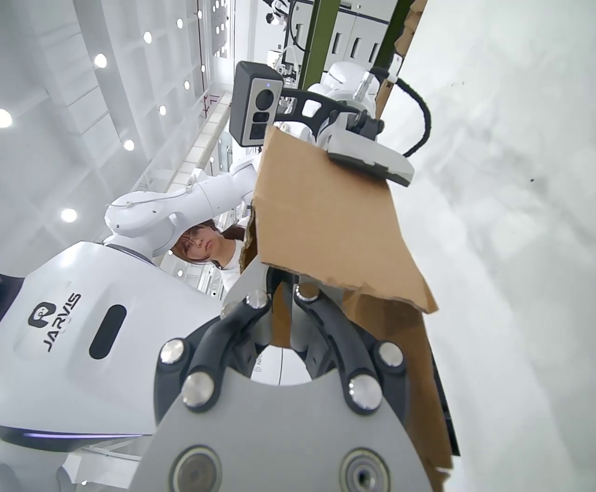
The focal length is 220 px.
(1) Is the surface at column 466, row 324 set back farther from the camera than the surface at column 225, row 253? (yes/no)
Solution: no
(2) please estimate depth for the surface at column 261, row 338
Give it in inches. Round it.
Solution: ~3 inches
(3) Checking: how far is the surface at column 221, row 108 from my camera right now? Give it in inches. Round it.
Solution: ~251 inches
(4) Estimate the extra distance from the camera to the surface at column 412, row 15 compared with the surface at column 478, row 412. Give it in inches. Round it.
Solution: ~17 inches
(5) Find the distance between the surface at column 466, row 324 and the surface at column 221, row 108. Give it in inches. Round it.
Solution: ~298 inches
(6) How much distance separates the camera from the surface at column 130, row 49? Give it in inches. Round it.
Solution: ~146 inches
(7) What is the distance between the surface at column 478, row 412 and the surface at column 261, row 338, measured point to point? Give it in inches. Round it.
Solution: ~12 inches
